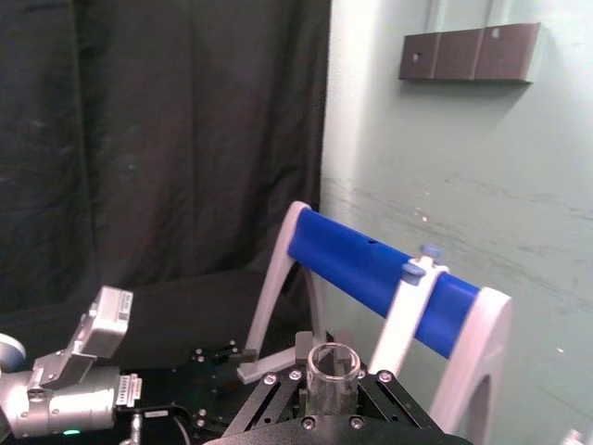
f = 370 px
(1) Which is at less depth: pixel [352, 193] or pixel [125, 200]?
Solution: Pixel [125, 200]
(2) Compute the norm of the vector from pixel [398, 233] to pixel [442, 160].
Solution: 21.1 cm
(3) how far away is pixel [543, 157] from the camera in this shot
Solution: 61.0 cm
